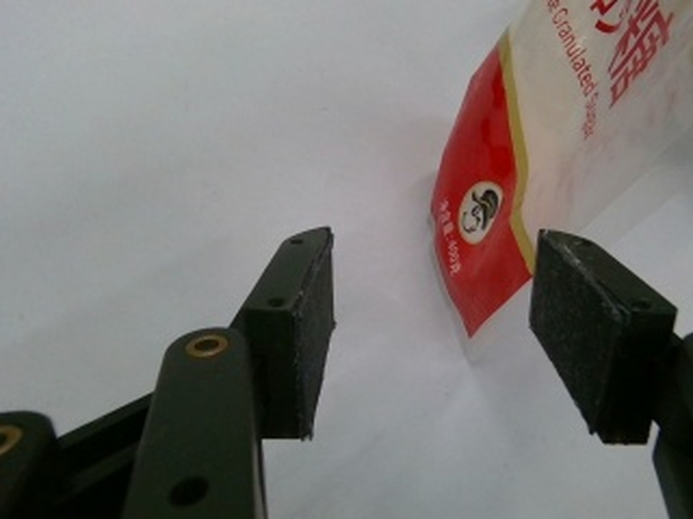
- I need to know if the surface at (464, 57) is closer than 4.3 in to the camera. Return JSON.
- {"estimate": false}
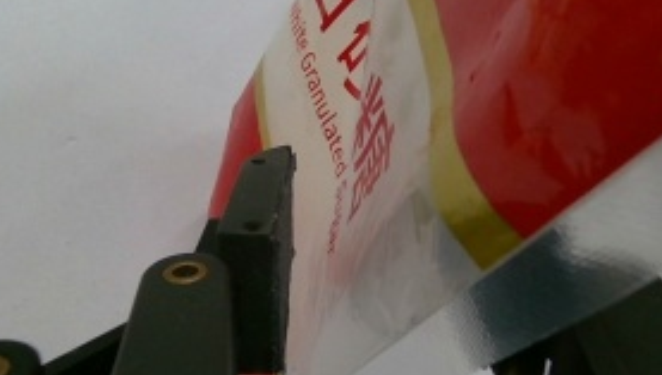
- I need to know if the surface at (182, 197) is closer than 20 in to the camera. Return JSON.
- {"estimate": true}
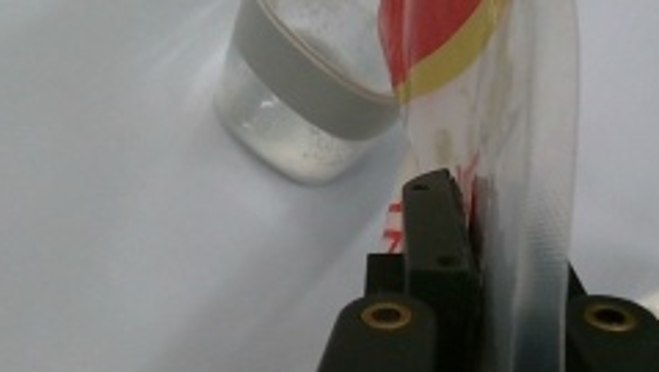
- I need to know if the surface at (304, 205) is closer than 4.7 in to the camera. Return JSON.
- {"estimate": false}
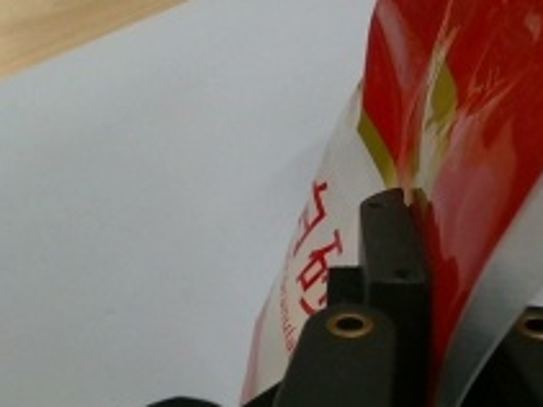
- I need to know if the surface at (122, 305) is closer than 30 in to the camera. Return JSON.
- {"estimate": true}
